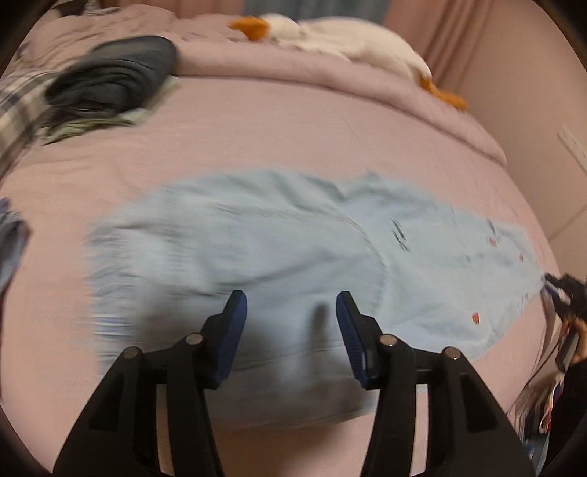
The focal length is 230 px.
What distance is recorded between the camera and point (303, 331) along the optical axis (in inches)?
4.65

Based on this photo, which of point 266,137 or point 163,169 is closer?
point 163,169

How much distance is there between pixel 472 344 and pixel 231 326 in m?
0.215

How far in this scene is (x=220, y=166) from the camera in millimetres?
204

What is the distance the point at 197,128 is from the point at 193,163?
0.074m

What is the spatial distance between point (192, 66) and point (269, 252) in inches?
16.92

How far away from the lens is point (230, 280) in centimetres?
13.3

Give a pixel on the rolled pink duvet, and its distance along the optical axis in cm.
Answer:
(257,55), 33.6 cm

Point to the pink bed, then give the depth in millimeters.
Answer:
(294, 121), 289 millimeters

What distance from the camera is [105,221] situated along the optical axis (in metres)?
0.142

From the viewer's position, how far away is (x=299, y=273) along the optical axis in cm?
14.2

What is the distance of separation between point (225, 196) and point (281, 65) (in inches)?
14.47

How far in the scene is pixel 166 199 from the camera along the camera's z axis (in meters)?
0.161

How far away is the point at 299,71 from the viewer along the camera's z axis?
14.58 inches

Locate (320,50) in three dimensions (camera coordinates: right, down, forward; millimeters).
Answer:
(65, -463, 407)

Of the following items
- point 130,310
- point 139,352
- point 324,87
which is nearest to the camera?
point 139,352

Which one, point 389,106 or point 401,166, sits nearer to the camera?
point 401,166

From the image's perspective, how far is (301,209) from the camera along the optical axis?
0.176m

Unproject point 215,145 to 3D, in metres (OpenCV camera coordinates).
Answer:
(-0.086, -0.102, 0.222)
